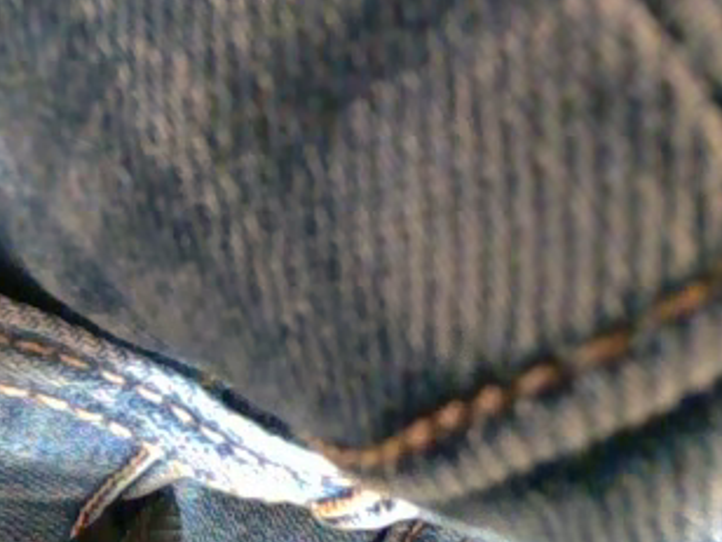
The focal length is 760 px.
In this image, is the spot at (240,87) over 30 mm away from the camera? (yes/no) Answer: yes
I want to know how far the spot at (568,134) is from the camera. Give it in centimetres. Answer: 4.9 cm
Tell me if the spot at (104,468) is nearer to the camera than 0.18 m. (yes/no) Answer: yes
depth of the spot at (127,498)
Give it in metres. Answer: 0.093 m
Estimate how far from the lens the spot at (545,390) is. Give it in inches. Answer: 2.1 in
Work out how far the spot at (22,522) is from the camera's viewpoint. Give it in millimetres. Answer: 93 mm
